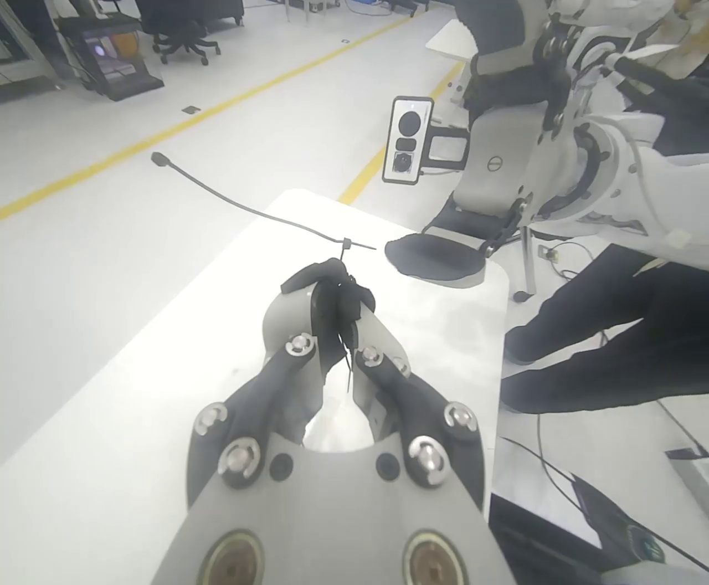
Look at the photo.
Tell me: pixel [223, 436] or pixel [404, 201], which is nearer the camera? Pixel [223, 436]
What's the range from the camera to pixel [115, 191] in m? About 1.50 m
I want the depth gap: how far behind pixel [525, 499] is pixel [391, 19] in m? About 3.55 m
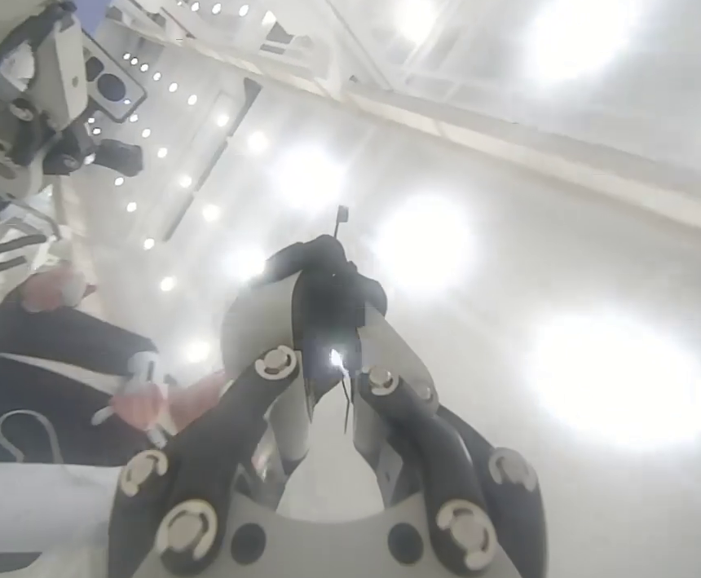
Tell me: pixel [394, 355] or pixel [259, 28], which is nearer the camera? Pixel [394, 355]
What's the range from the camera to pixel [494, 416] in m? About 3.70 m
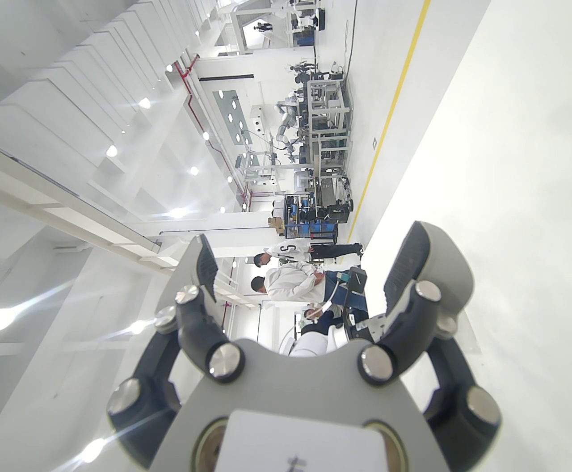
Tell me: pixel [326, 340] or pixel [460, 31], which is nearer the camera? Pixel [326, 340]
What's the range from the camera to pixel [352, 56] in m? About 3.44 m
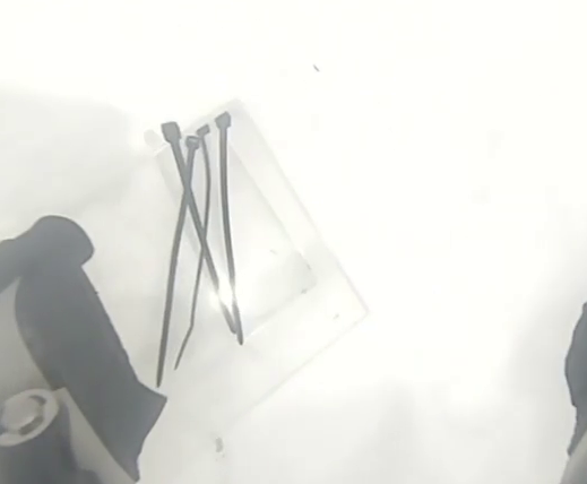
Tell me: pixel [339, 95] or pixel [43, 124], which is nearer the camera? Pixel [43, 124]
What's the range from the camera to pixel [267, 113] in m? About 0.21 m
